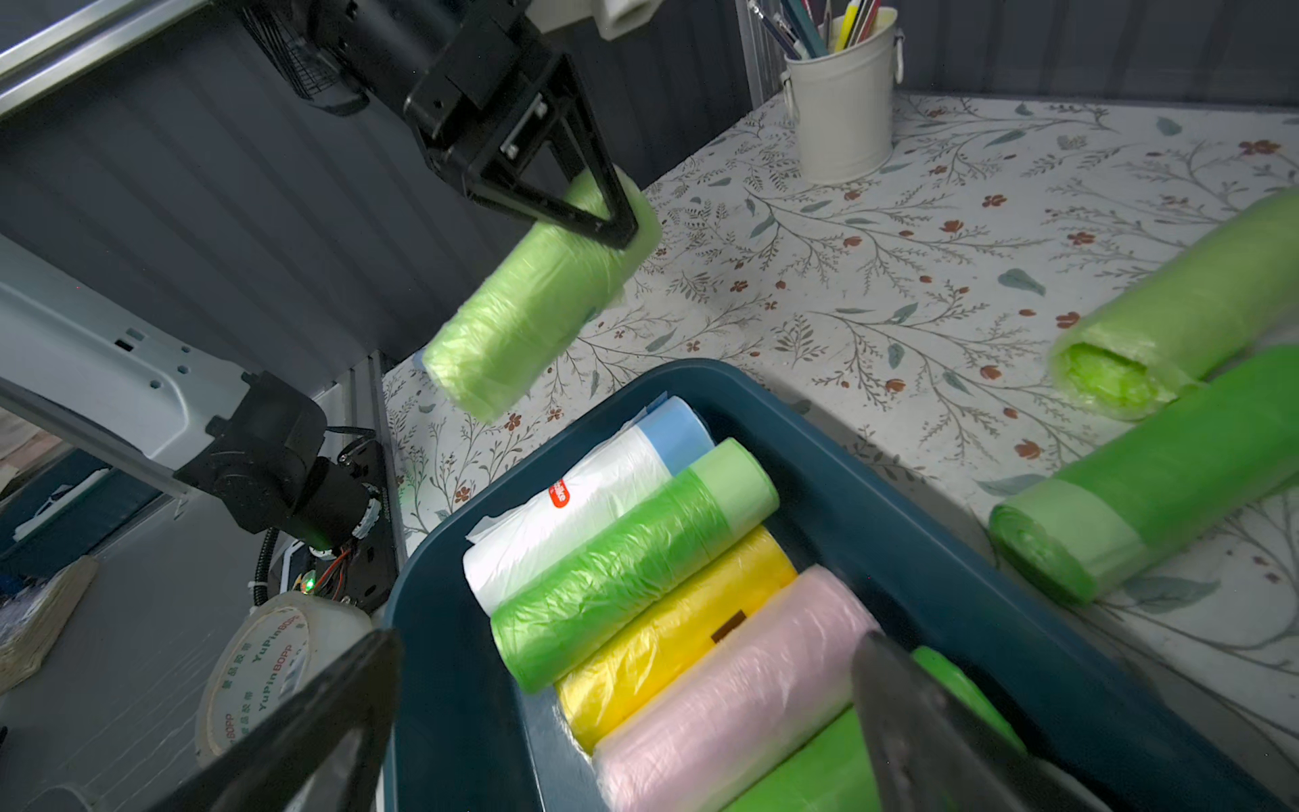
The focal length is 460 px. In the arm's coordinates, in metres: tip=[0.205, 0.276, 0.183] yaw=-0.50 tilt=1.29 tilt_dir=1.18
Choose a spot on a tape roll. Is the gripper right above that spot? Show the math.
Tape roll: at (260, 662)
Going straight down, the gripper lands at: (742, 773)
Gap right in the picture ≈ -0.331 m
Gap up in the picture ≈ 0.077 m
Picture right, in the arm's axes = (cos(yaw), sin(yaw)) = (cos(-0.50), sin(-0.50)) = (0.878, -0.479)
Picture up, in the arm's axes = (-sin(yaw), cos(yaw)) = (0.479, 0.878)
Move = gap right × picture right + gap up × picture up = -0.331 × (0.878, -0.479) + 0.077 × (0.479, 0.878) = (-0.254, 0.226) m
New position = tip + move = (0.205, 0.276) + (-0.254, 0.226) = (-0.049, 0.502) m
Distance to move = √((-0.254)² + 0.226²) = 0.340 m
Lined up (within 0.02 m)? 0.340 ≥ 0.02, so no
